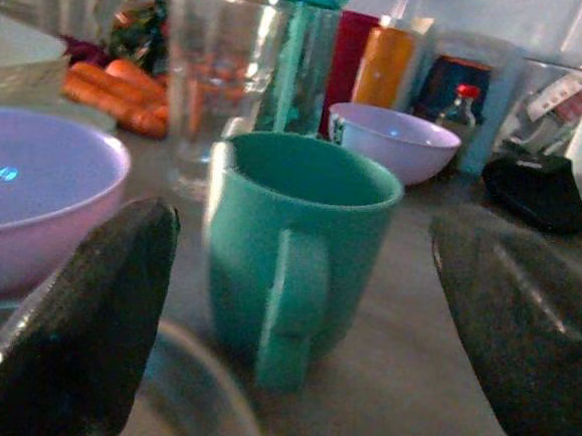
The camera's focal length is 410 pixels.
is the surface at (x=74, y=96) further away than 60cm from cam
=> no
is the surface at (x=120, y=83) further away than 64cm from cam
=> no
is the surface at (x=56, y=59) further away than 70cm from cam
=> no
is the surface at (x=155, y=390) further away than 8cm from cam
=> yes
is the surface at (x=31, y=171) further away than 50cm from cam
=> no
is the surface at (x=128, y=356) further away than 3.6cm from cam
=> yes
